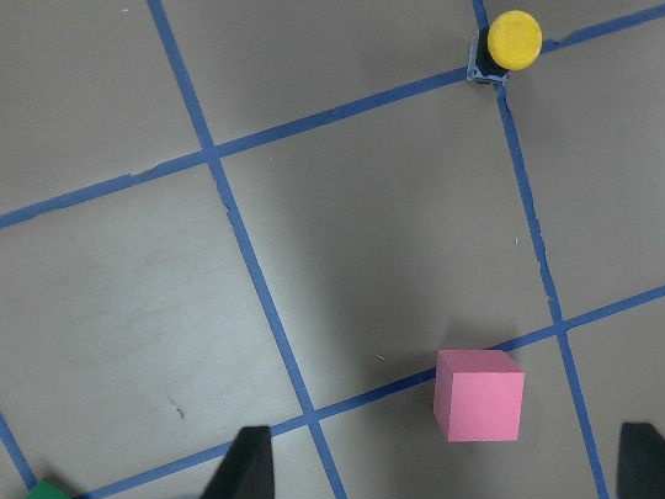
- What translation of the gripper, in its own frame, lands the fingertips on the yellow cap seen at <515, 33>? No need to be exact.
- Shift 0.06 m right, 0.16 m up and 0.27 m forward.
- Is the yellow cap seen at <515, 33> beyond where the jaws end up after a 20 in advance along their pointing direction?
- no
